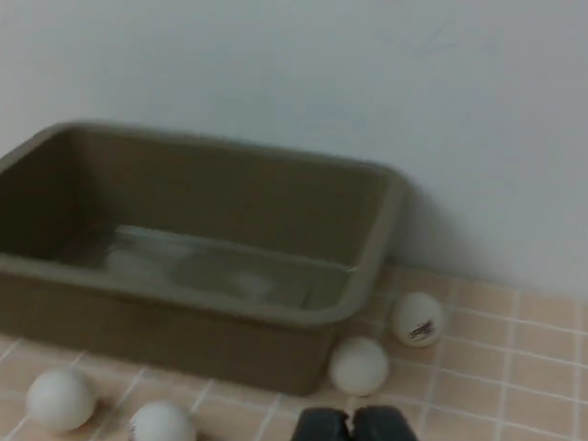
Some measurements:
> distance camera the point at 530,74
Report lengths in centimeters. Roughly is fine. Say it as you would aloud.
Sixty-one centimetres.
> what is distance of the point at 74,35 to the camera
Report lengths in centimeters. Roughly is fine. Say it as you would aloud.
Seventy-two centimetres.
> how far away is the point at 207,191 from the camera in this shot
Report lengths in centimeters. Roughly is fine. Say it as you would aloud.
Seventy-two centimetres.
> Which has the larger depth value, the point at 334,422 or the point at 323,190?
The point at 323,190.
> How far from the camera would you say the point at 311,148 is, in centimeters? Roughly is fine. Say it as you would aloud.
Seventy centimetres.
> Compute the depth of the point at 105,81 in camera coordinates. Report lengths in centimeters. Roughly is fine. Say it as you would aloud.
Seventy-three centimetres.
